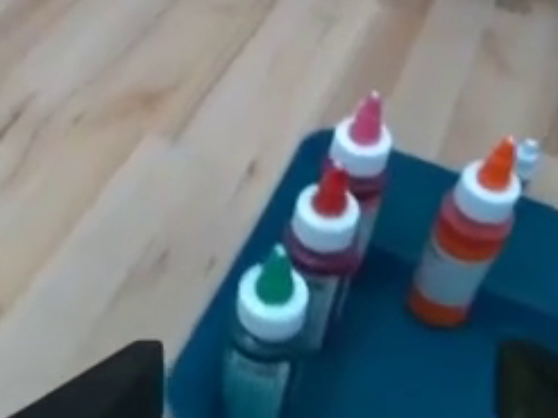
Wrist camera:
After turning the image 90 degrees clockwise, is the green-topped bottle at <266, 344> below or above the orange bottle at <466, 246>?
Above.
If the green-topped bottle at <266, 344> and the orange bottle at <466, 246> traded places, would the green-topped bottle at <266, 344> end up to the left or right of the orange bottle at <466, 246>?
Right.
